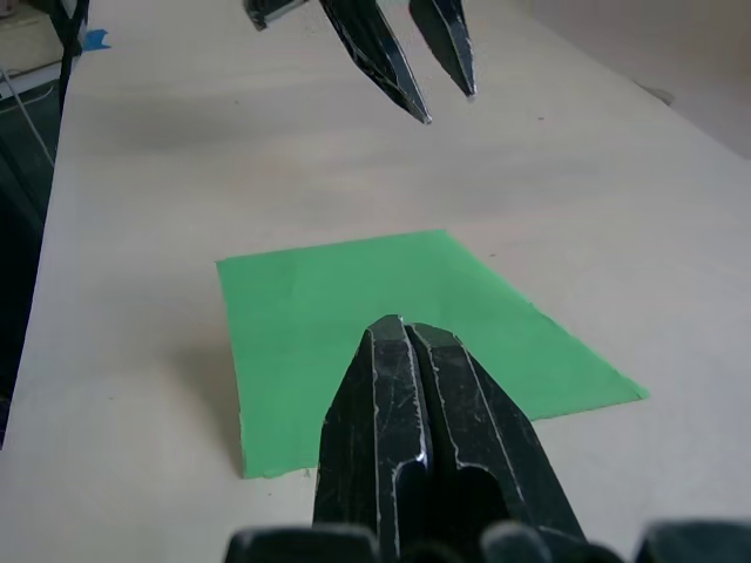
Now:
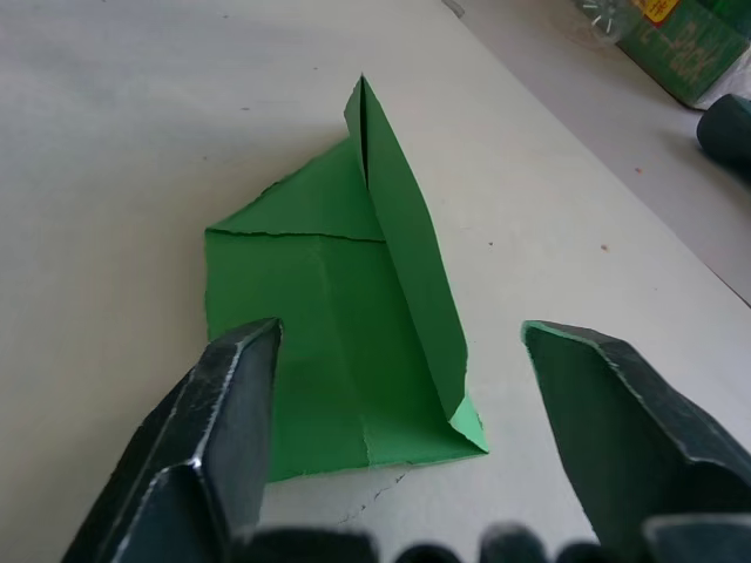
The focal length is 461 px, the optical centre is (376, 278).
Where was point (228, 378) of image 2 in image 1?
on the gripper
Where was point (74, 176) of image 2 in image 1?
hidden
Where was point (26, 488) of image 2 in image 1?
out of view
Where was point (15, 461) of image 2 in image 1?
out of view
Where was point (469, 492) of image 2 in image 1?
out of view
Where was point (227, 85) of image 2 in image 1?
[477, 241]
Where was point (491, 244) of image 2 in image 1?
out of view
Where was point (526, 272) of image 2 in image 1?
out of view
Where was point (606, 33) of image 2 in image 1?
out of view
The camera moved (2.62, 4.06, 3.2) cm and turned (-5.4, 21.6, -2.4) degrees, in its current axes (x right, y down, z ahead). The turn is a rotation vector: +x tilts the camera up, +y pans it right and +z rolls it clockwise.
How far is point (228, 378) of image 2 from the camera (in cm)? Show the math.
Match in image 1: it moves with the camera, so can't triangulate
Estimated depth ~ 7.1 cm
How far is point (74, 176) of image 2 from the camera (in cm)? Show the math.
Match in image 1: hidden, so can't triangulate
Estimated depth ~ 13.3 cm
